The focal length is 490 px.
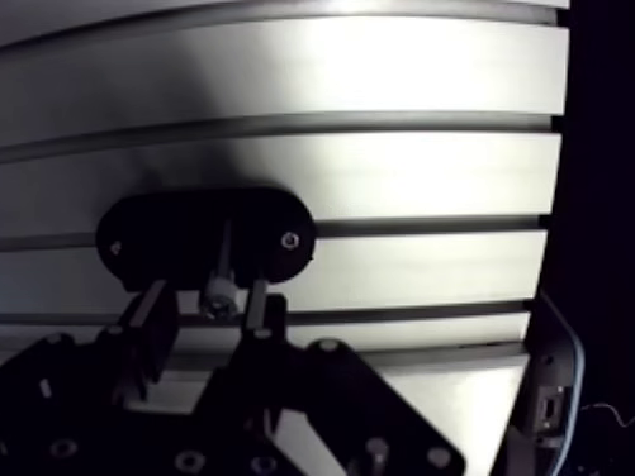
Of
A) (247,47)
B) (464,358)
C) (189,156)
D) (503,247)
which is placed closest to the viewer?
(247,47)

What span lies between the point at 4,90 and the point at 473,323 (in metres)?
0.267

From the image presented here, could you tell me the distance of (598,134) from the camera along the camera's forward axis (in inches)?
45.48

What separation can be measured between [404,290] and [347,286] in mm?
29

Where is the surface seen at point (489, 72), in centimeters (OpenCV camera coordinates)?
(7.4, -7.1, 19.1)

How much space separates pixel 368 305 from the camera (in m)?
0.243

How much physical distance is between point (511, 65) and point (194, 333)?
20.6cm

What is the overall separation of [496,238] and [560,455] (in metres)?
0.158

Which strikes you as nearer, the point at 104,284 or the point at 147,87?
the point at 147,87

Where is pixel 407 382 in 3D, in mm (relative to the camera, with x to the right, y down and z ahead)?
(49, 78, 251)

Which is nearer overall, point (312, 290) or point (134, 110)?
point (134, 110)

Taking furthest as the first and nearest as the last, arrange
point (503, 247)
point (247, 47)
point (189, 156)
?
point (503, 247) → point (189, 156) → point (247, 47)

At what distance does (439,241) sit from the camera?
228mm

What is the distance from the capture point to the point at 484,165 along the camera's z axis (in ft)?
0.692

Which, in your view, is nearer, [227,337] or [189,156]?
[189,156]

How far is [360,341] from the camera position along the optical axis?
254 millimetres

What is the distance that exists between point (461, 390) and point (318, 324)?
0.295 ft

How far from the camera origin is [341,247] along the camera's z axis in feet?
0.751

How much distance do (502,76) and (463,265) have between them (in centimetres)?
9.4

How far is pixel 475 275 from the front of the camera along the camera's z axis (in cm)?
23.7

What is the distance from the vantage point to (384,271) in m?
0.235

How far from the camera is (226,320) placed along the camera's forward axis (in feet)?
0.815

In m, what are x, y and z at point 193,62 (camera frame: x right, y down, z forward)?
(-0.051, -0.073, 0.188)
